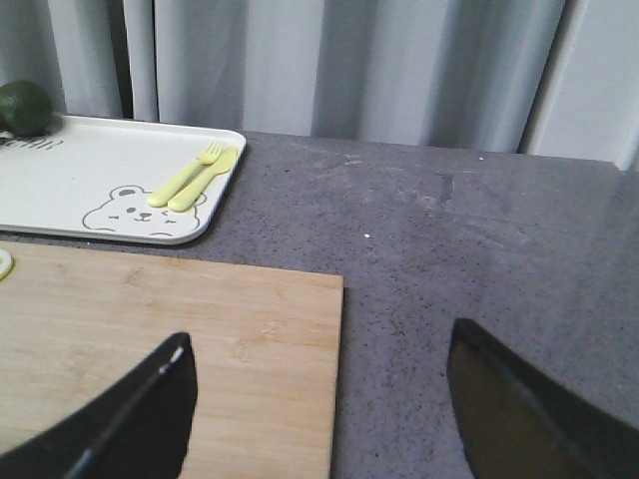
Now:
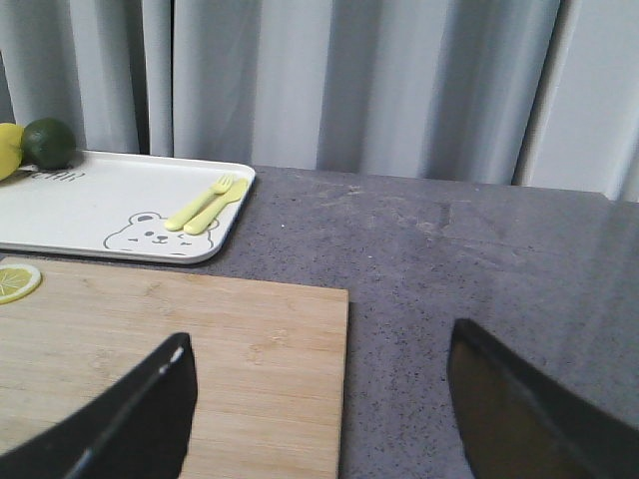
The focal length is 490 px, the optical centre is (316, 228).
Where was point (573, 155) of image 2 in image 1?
[584, 122]
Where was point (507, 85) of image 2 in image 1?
[517, 45]
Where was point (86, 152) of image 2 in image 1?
[64, 116]
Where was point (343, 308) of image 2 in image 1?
[337, 297]
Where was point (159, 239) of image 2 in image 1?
[141, 216]
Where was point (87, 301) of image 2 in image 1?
[62, 290]
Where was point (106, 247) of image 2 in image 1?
[84, 227]
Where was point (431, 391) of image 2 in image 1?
[430, 389]
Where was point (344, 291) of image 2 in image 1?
[339, 277]
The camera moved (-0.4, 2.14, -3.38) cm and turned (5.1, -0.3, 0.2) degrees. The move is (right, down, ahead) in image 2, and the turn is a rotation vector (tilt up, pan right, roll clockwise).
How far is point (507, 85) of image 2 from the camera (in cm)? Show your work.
In image 1: (517, 45)
Lens distortion: small
Corrected for the turn = (517, 45) rotated by (-5.1, 0.3, -0.2) degrees = (514, 92)
Shift in x = 514 - 507 = 7 px, too small to triangulate
Depth ≈ 69.9 cm
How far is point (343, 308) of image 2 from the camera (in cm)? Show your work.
In image 1: (337, 297)
Lens distortion: small
Corrected for the turn = (337, 297) rotated by (-5.1, 0.3, -0.2) degrees = (340, 342)
Shift in y = 342 - 308 = 34 px
Pixels from centre = 342 - 228 = 114 px
Depth = (focal length · move down - pixels from centre · move ahead) / shift = (490 · 2.14 - 114 · (-3.38)) / 34 = (1048.6 - (-385.32)) / 34 = 1433.92 / 34 = 42.2 cm
